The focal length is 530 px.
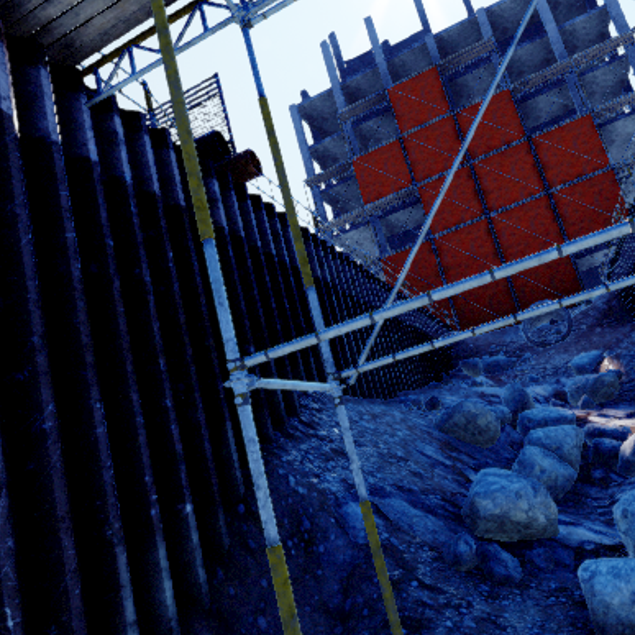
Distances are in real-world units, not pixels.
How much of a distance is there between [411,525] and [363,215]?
34.7 metres

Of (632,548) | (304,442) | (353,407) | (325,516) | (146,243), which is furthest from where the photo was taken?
(353,407)

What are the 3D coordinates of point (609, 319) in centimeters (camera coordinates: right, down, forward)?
(1268, 8, 2154)

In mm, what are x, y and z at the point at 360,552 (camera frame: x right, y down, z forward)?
(516, 2727, 5927)

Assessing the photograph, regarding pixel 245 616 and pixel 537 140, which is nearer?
pixel 245 616

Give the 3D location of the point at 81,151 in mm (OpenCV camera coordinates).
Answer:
(-2606, -1841, 6312)

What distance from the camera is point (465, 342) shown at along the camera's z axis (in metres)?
25.1

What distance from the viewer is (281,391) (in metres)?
8.64

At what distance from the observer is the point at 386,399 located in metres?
13.1

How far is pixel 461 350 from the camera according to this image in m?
24.3

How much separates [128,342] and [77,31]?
11.3ft

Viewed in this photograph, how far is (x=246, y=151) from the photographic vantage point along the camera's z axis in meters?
9.52

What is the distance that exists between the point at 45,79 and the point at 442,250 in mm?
31344

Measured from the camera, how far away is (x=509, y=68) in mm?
39068

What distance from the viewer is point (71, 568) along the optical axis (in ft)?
14.2

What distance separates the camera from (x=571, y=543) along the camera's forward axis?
6048 mm

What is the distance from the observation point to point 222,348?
7.48m

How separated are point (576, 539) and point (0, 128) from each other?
303 inches

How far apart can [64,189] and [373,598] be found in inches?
209

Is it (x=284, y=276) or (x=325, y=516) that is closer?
(x=325, y=516)

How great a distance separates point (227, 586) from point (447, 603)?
235 centimetres

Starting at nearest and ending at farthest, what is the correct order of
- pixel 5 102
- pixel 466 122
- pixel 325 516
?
1. pixel 5 102
2. pixel 325 516
3. pixel 466 122

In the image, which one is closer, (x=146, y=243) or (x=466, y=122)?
(x=146, y=243)
